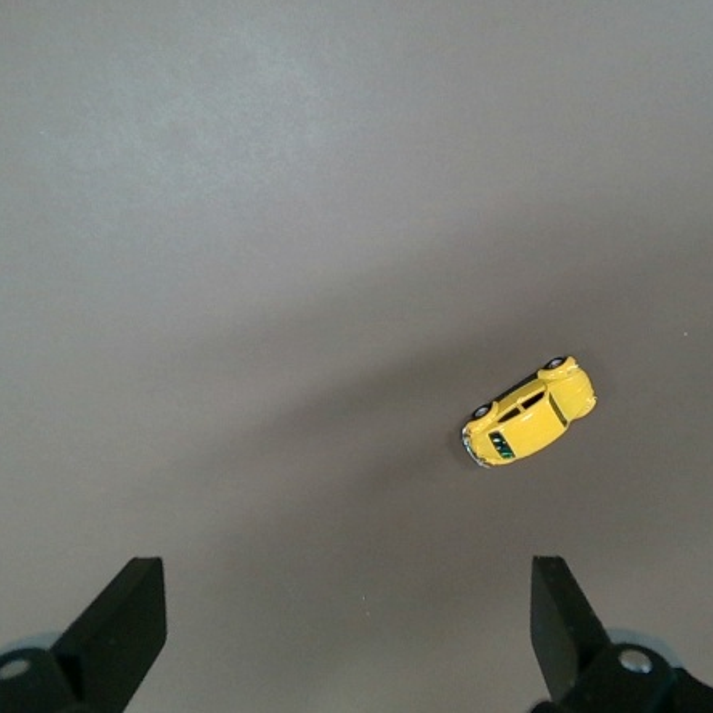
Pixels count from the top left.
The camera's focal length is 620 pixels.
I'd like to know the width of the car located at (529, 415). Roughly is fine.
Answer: 5 cm
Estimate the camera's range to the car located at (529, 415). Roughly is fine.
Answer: 46 cm
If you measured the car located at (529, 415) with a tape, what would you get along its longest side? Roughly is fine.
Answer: 11 cm
